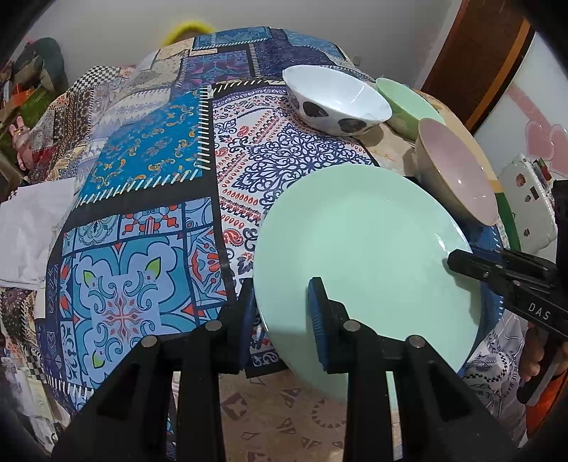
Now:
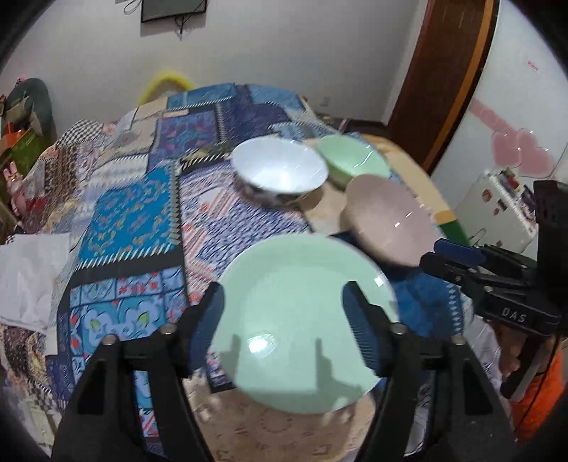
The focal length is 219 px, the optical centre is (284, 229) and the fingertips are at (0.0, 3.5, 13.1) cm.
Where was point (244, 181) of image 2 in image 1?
[296, 101]
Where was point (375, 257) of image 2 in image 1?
[449, 207]
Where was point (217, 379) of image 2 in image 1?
[260, 355]
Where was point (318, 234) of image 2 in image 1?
[391, 171]
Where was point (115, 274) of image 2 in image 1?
[121, 209]
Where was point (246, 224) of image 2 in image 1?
[301, 149]
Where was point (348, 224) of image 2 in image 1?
[414, 169]
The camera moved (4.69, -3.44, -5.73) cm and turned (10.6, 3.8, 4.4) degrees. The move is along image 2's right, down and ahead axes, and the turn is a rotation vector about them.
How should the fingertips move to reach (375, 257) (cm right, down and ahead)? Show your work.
Match in image 1: (449, 207)
Lens distortion: too large to triangulate
Depth: about 25.0 cm
Right of the camera: about 11.2 cm
Down from the camera: about 3.4 cm
Offset = (right, down, depth) - fingertips = (11.2, 3.4, 25.0) - (0.0, 3.5, 13.1) = (11.2, -0.1, 11.9) cm
Between the fingers? no
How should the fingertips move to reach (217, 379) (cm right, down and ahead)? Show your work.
Match in image 1: (260, 355)
Lens distortion: too large to triangulate
Depth: about 16.8 cm
Right of the camera: about -6.5 cm
Down from the camera: about 14.4 cm
Offset = (right, down, depth) - fingertips = (-6.5, 14.4, 16.8) - (0.0, 3.5, 13.1) = (-6.5, 10.9, 3.7) cm
Between the fingers? no
